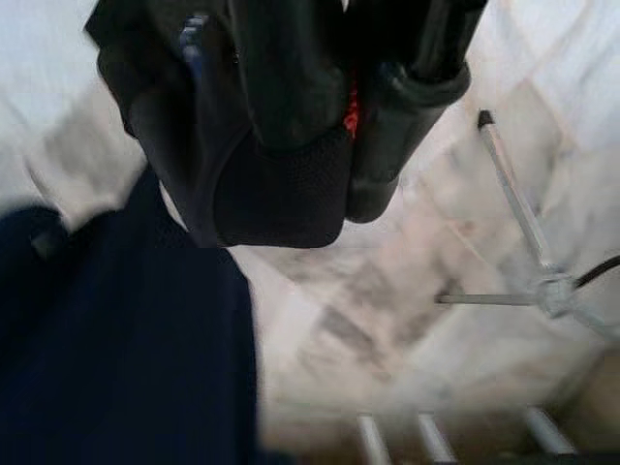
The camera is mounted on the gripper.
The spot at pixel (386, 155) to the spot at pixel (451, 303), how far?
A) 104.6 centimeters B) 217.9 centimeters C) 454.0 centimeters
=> A) 104.6 centimeters
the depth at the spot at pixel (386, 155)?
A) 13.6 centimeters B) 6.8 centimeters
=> B) 6.8 centimeters
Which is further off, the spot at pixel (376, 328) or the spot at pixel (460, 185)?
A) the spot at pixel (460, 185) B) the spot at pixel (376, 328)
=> B) the spot at pixel (376, 328)
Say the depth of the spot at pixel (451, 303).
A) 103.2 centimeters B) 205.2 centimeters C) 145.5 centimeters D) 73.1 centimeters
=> A) 103.2 centimeters
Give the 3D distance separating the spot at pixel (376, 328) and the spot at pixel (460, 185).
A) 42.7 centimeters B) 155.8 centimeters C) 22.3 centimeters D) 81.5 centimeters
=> A) 42.7 centimeters
